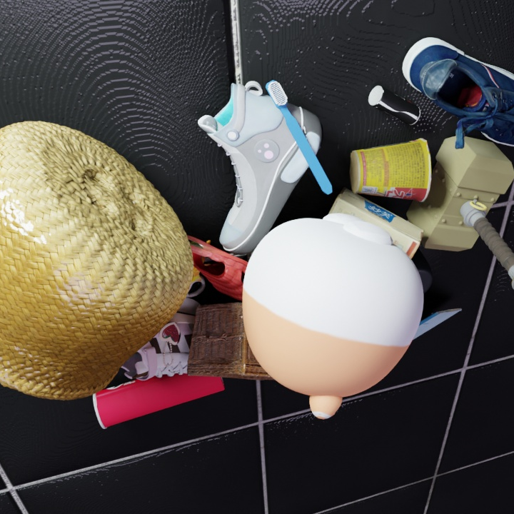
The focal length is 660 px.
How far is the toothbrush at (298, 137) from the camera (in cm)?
87.5
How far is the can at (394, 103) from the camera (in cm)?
98.3
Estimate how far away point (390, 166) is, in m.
0.980
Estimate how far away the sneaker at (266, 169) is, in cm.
93.8
